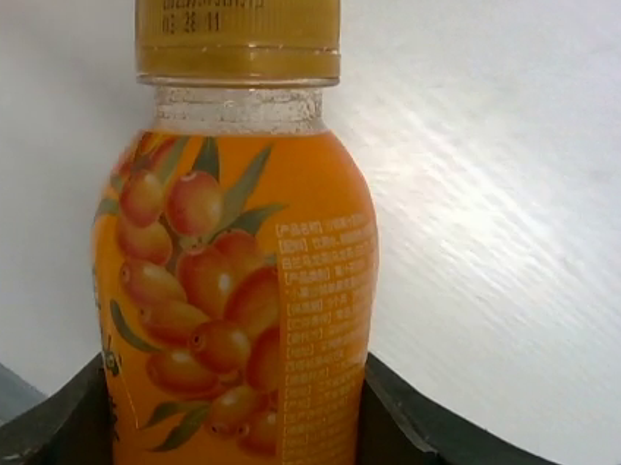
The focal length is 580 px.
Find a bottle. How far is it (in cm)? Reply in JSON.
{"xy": [233, 224], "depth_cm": 9.4}
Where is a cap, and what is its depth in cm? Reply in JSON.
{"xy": [238, 27], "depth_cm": 9.4}
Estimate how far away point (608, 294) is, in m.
0.210
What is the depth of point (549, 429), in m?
0.223
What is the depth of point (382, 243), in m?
0.214
